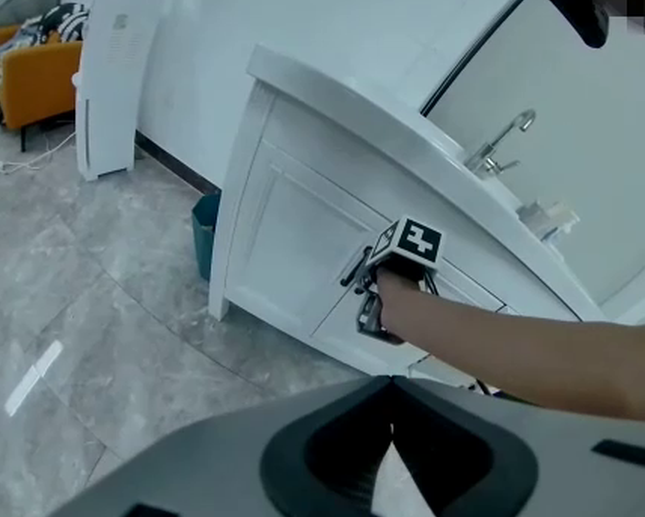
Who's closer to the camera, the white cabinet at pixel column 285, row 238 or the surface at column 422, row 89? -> the white cabinet at pixel column 285, row 238
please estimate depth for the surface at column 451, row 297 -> 41.2 centimeters
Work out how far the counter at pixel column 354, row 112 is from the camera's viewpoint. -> 27.6 centimeters
